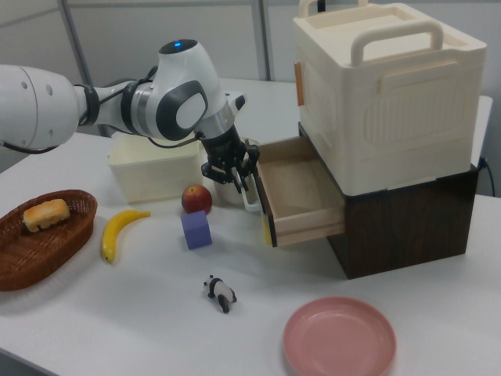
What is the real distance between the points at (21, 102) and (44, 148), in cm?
7.7
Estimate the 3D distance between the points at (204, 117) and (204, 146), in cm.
8.3
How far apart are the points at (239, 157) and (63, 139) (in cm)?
41.3
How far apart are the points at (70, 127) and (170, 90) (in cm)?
20.0
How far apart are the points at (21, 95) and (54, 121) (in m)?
0.050
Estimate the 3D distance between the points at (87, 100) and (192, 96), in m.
0.169
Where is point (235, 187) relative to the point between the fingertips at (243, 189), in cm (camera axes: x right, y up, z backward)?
-1.7, 0.3, 1.7
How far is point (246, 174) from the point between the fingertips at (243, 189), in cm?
4.7
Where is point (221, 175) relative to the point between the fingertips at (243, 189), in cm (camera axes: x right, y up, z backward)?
-4.5, 3.0, 3.0
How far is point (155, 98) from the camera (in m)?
0.774
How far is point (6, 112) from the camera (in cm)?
55.6
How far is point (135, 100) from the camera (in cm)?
79.7
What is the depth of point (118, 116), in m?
0.826
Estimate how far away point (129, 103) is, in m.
0.804
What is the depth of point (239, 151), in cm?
97.1
